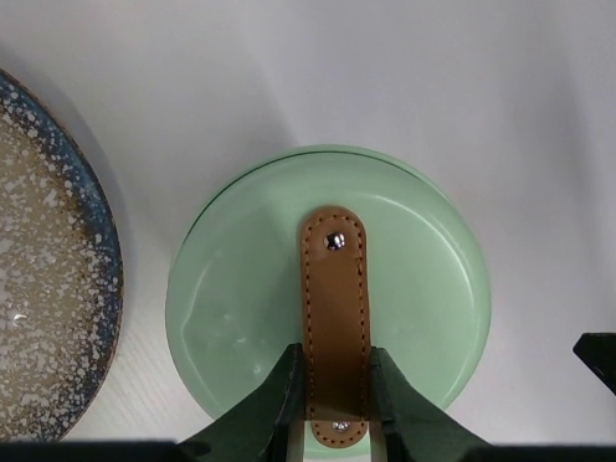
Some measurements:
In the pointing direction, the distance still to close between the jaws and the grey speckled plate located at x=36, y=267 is 10.9 cm.
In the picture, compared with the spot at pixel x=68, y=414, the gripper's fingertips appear higher.
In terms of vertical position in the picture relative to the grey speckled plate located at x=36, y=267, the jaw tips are further down.
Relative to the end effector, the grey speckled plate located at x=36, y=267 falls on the left.
